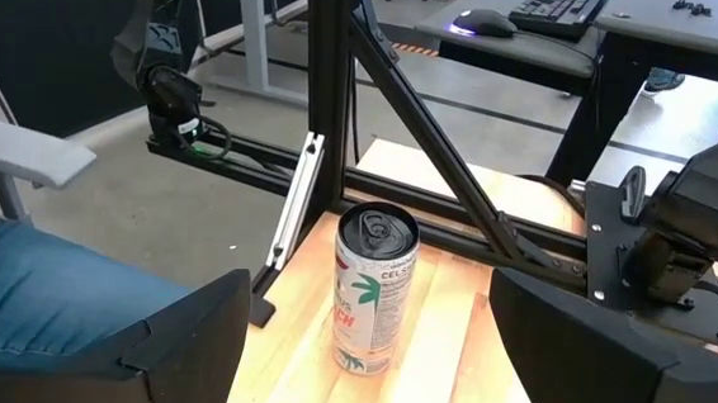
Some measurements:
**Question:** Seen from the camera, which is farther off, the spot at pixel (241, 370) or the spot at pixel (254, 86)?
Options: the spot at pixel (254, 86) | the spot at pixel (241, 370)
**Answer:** the spot at pixel (254, 86)

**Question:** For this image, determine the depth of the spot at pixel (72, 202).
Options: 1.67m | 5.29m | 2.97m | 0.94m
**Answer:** 1.67m

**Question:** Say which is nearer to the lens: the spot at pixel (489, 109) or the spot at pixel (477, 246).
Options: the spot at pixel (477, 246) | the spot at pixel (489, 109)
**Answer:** the spot at pixel (477, 246)

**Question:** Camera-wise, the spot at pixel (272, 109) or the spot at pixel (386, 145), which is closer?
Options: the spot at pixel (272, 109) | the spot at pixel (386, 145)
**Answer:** the spot at pixel (386, 145)

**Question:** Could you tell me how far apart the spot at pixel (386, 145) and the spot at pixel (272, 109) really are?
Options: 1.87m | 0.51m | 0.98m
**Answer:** 1.87m

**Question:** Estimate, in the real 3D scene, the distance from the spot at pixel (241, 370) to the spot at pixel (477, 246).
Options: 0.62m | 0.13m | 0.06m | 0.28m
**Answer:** 0.28m

